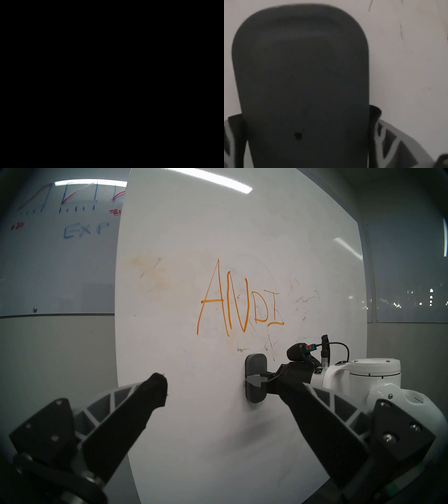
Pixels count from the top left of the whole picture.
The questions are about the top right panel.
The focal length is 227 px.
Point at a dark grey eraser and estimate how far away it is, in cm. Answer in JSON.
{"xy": [301, 89], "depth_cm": 9.4}
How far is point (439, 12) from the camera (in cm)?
10.7
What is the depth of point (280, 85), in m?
0.09
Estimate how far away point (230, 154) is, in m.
0.09
